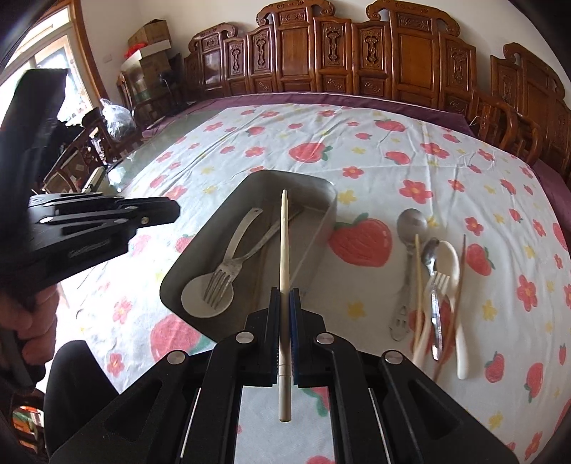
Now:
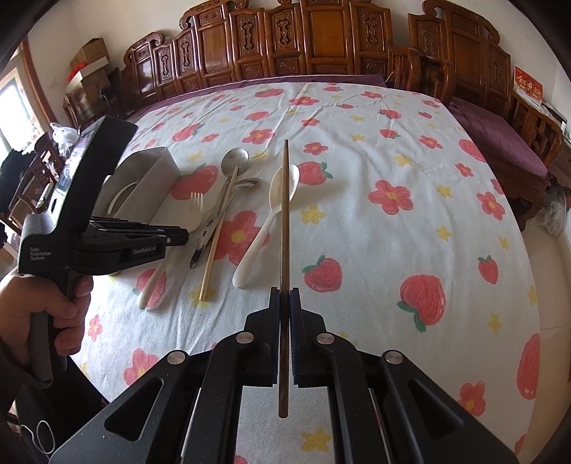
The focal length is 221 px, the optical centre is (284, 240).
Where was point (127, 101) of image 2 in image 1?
[188, 90]
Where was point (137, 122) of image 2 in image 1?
[217, 117]
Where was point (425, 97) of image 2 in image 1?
[520, 162]
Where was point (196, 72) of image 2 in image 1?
[271, 73]
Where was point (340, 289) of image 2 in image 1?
[501, 380]
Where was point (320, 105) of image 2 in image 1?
[453, 161]
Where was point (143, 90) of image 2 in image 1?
[207, 81]
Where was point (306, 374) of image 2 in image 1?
on the gripper
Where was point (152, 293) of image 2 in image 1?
hidden
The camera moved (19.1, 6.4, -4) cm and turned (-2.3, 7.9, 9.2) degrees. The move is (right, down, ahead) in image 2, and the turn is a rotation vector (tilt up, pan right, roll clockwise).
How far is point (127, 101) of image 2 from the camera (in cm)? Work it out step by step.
In image 1: (188, 90)
Lens distortion: too large to triangulate
Estimated depth ≈ 130.4 cm
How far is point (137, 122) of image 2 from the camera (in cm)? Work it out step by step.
In image 1: (217, 117)
Lens distortion: too large to triangulate
Estimated depth ≈ 64.3 cm
